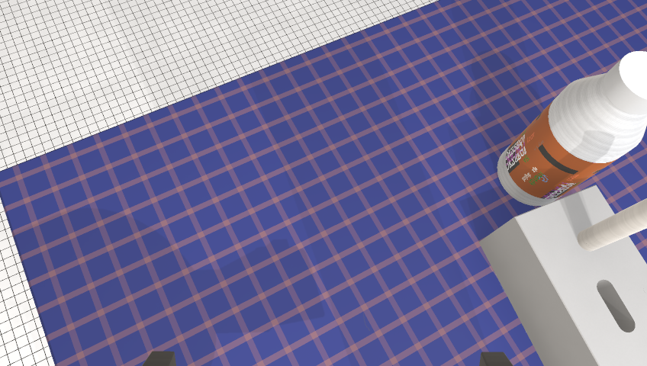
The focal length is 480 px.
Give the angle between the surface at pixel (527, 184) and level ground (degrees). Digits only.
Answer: 90
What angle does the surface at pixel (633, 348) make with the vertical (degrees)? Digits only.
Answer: 90
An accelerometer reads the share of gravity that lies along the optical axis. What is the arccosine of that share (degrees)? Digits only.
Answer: 23
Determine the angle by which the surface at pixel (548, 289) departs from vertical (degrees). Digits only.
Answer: 0
